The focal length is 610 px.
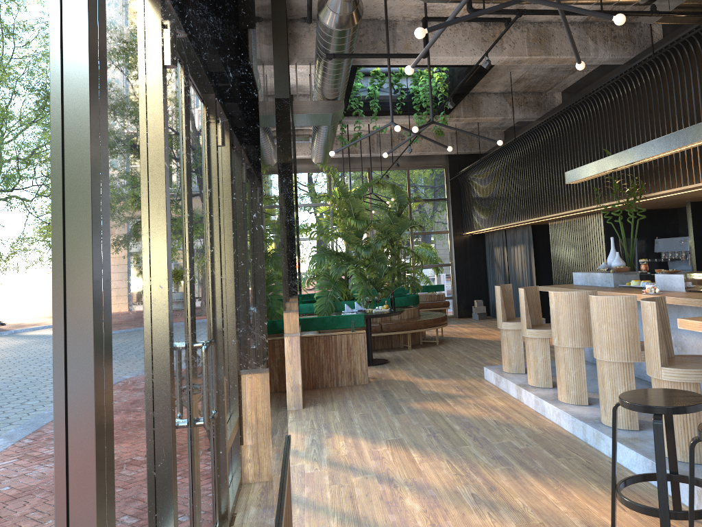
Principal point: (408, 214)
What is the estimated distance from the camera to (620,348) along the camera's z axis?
4.43m

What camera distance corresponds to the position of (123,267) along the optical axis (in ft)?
4.82

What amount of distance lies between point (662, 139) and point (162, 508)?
17.2 feet

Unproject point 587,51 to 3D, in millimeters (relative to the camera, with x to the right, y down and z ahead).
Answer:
(2326, -2129, 7960)

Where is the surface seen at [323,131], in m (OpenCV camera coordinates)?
(-1.31, -1.28, 9.32)

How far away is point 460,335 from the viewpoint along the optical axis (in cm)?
1157

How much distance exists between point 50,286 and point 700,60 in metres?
6.14

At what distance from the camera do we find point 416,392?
6.78 metres

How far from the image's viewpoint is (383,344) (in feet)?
33.9

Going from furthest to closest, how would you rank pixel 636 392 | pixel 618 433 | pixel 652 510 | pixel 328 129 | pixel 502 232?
pixel 502 232
pixel 328 129
pixel 618 433
pixel 636 392
pixel 652 510

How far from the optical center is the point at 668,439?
329 cm

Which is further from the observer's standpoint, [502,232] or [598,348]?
[502,232]

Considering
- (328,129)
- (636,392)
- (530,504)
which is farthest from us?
(328,129)

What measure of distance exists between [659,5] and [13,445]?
5.28 m

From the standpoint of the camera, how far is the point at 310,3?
5091 mm

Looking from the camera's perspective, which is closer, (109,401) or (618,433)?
(109,401)

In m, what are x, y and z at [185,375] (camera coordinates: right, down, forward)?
(-0.54, 0.39, 1.47)

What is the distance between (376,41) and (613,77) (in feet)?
9.48

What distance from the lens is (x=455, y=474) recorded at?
4125 millimetres

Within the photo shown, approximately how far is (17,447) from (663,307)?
392 cm

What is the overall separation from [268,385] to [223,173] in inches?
21.2

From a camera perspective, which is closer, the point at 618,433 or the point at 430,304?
the point at 618,433

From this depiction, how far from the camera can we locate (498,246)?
13802mm
